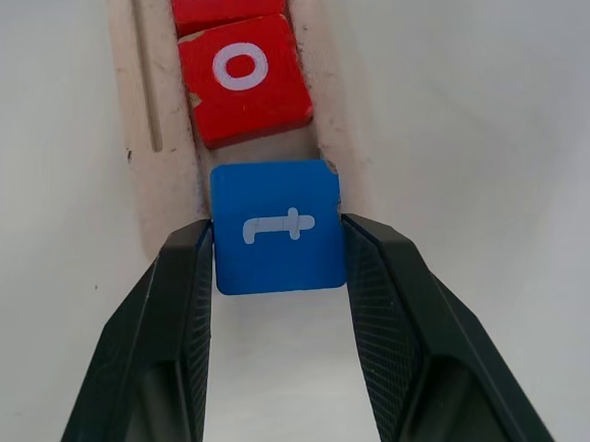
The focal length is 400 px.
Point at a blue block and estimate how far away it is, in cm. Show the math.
Location: (278, 233)
Edges: (273, 163), (281, 290)
Apparent size = sqrt((281 - 273)^2 + (290 - 163)^2) = 127 px
True size ≈ 3.0 cm
Distance from the camera = focal length * true size / apparent size = 400 * 3.0 / 127 = 9.4 cm
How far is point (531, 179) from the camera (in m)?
0.118
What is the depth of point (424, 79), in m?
0.121
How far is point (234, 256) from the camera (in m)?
0.093
